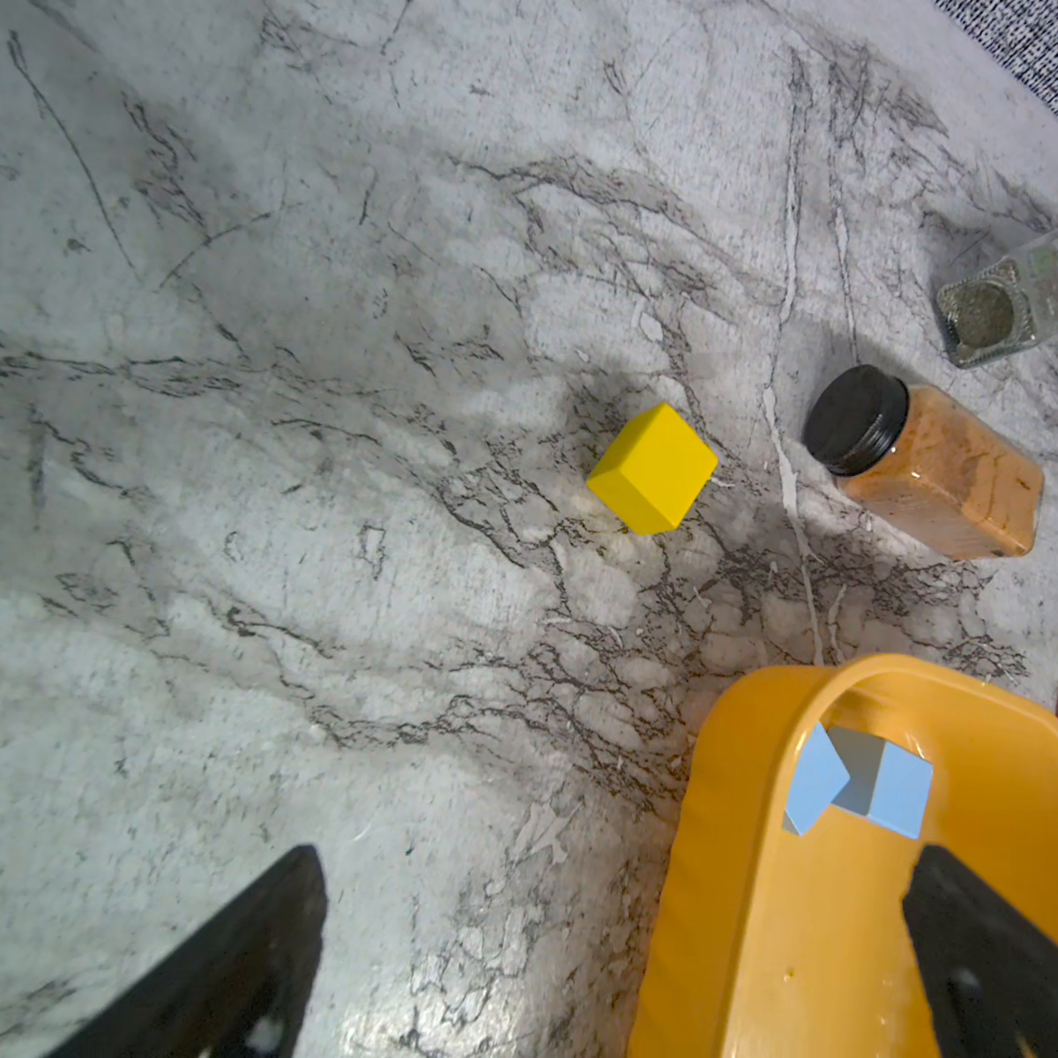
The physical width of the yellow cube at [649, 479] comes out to 3.8 cm.
